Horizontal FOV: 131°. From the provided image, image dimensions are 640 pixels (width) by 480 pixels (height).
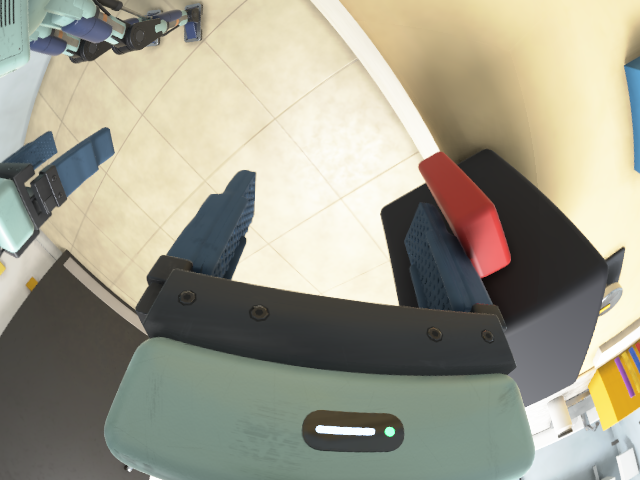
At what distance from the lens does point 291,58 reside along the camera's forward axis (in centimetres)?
88.4

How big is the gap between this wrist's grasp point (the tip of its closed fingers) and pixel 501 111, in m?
0.175

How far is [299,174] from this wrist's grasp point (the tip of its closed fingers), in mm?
1063

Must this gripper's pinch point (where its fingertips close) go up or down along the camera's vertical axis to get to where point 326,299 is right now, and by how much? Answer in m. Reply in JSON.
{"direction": "down", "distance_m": 0.032}

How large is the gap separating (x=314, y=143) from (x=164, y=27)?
0.721m

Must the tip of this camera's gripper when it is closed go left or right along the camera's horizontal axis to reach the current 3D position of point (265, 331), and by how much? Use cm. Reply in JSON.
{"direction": "left", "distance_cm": 2.0}

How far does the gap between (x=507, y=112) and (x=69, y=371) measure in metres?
2.358

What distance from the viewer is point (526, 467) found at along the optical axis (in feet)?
0.115

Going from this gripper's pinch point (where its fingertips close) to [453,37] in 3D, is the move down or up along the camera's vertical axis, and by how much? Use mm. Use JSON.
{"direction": "up", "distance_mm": 136}

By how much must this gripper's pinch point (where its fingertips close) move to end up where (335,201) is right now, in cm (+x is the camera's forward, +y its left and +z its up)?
(109.7, -6.1, 15.5)

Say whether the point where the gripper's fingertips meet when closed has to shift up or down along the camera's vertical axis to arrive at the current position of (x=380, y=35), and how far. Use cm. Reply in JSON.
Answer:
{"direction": "up", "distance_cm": 14.0}

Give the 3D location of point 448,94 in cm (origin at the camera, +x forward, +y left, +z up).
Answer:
(18.6, -10.2, 11.6)

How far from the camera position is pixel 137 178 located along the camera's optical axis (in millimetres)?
1210

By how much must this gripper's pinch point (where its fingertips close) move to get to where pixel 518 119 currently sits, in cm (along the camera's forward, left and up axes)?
(3.5, -16.6, 8.8)

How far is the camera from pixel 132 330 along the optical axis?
181.7cm

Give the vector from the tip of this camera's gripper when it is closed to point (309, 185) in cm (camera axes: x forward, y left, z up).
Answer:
(105.5, 5.4, 22.0)

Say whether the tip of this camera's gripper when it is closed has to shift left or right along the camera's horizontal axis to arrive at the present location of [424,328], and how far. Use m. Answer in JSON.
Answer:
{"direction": "right", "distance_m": 0.018}

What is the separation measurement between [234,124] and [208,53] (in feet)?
1.062

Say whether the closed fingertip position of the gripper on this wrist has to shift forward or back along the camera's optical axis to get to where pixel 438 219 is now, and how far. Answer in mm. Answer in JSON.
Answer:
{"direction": "back", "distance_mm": 20}

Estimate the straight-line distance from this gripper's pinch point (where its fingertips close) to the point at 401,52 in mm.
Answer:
139
